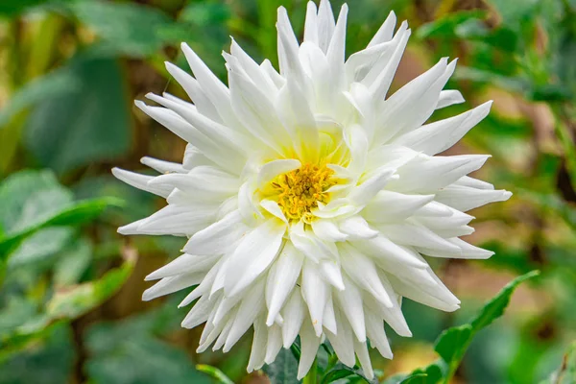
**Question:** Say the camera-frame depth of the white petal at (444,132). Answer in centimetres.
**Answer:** 30.2 centimeters

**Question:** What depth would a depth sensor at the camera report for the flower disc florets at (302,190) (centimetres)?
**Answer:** 31.9 centimeters

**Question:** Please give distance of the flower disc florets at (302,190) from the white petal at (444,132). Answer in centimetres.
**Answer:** 4.7 centimeters

